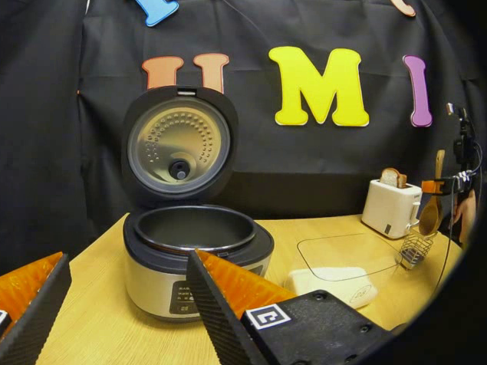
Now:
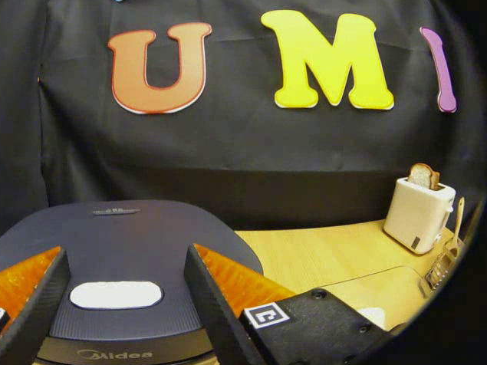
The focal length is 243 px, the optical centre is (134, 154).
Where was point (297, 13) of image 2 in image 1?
[297, 49]
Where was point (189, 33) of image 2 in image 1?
[211, 62]
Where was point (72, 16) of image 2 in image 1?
[107, 36]
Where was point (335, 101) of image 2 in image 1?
[321, 120]
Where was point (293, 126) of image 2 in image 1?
[288, 139]
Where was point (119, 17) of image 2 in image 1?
[150, 41]
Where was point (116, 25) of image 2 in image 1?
[148, 49]
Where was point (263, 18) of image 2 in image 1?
[270, 53]
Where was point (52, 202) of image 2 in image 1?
[89, 199]
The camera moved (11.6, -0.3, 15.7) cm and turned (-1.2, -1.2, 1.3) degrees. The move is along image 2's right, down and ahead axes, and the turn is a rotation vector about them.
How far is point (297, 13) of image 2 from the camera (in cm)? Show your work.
Match in image 1: (297, 49)
Lens distortion: too large to triangulate
Depth by eye ≈ 40.3 cm
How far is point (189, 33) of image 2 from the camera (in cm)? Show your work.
Match in image 1: (211, 62)
Lens distortion: too large to triangulate
Depth by eye ≈ 57.7 cm
